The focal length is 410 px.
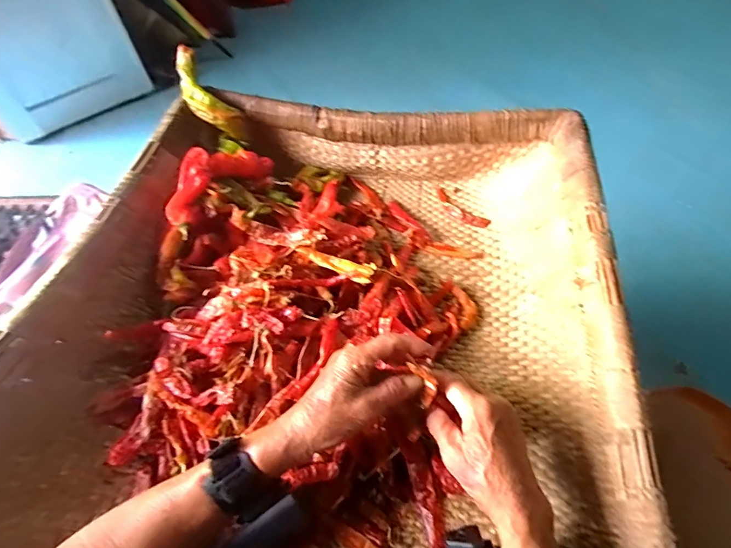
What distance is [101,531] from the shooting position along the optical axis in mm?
307

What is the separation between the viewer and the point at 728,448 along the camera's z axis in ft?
1.785

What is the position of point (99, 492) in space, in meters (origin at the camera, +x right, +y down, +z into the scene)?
(-0.242, 0.201, 0.400)

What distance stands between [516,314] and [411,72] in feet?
5.710

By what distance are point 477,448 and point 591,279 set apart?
22.8 cm

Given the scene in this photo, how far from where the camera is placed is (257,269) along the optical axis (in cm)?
47.6

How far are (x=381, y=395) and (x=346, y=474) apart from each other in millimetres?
108

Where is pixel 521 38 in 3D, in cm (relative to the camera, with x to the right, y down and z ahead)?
(76.9, -115.8, 196.0)

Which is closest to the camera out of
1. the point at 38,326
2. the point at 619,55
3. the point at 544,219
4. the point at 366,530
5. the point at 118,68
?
the point at 366,530

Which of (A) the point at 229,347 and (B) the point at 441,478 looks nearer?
(B) the point at 441,478

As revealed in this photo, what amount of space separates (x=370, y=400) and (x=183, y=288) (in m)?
0.274

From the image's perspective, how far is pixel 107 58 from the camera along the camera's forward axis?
1.289 m

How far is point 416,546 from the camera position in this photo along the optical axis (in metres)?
0.374

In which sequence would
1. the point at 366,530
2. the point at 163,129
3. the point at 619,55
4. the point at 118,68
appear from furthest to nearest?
1. the point at 619,55
2. the point at 118,68
3. the point at 163,129
4. the point at 366,530

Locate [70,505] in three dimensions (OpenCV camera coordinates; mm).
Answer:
(-258, 204, 386)

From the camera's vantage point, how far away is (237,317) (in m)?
0.440

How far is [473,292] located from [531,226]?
0.119 meters

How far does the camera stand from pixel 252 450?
32.6 centimetres

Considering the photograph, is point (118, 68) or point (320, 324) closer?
point (320, 324)

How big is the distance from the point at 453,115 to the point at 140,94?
1254 mm

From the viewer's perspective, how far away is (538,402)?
42.5 cm

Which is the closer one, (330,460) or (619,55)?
(330,460)

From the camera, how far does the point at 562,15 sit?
1991 mm
